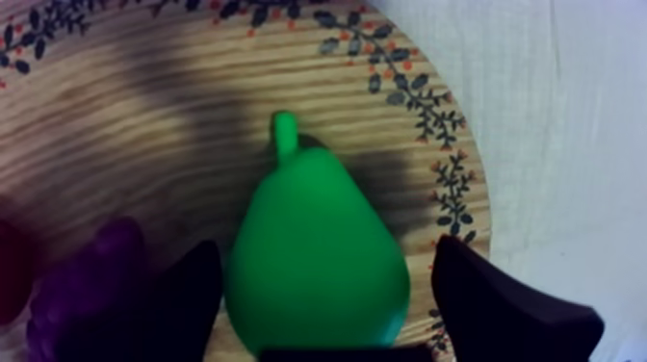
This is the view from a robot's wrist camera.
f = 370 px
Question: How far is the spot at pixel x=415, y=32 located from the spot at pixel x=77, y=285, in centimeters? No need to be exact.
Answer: 17 centimeters

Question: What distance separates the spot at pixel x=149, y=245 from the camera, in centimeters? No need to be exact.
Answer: 15 centimeters

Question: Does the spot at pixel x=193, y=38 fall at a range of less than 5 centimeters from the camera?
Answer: No

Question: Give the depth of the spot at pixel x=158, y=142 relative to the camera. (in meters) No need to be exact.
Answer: 0.13 meters

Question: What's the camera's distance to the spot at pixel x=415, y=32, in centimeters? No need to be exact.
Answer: 15 centimeters

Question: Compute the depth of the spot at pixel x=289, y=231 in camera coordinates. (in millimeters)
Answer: 114 millimeters

